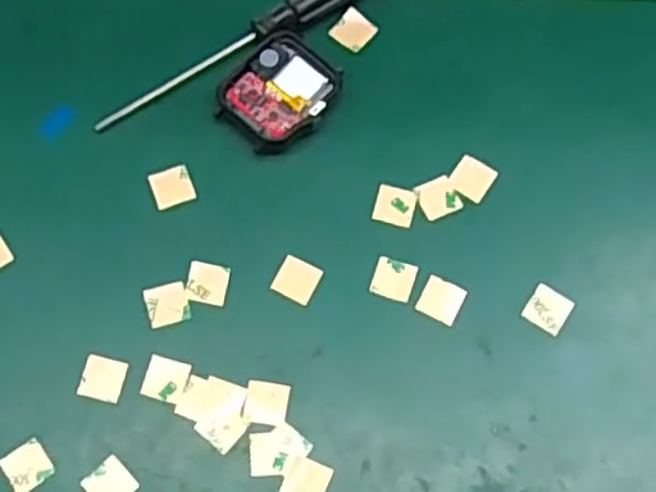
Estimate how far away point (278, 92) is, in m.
0.31
